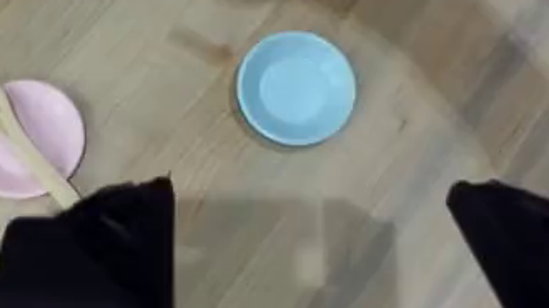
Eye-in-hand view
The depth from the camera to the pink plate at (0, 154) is 37.5 cm.
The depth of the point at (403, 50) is 44.3 cm.
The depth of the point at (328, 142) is 42.1 cm.
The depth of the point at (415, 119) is 43.5 cm.
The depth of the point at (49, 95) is 38.3 cm.
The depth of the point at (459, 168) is 43.4 cm.
